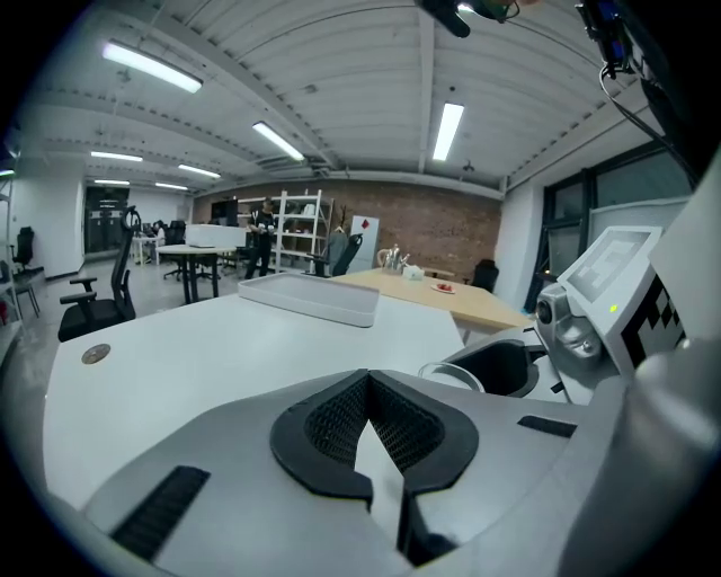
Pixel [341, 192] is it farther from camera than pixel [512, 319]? yes
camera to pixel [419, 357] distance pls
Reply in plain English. The z-distance from the camera to pixel [419, 357] is 0.27 m.
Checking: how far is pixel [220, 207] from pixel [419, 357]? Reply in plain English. As the crow flies, pixel [220, 207] to pixel [419, 357] is 5.06 m.
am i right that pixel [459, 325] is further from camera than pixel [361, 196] no
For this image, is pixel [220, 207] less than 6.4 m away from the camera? yes
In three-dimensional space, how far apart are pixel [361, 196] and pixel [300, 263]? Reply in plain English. The segment joining pixel [361, 196] and pixel [300, 263] has a length of 2.17 m.
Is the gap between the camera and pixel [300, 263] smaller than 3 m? no
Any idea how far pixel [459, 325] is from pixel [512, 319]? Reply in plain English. The segment joining pixel [459, 325] and pixel [512, 319] has a length of 0.26 m.
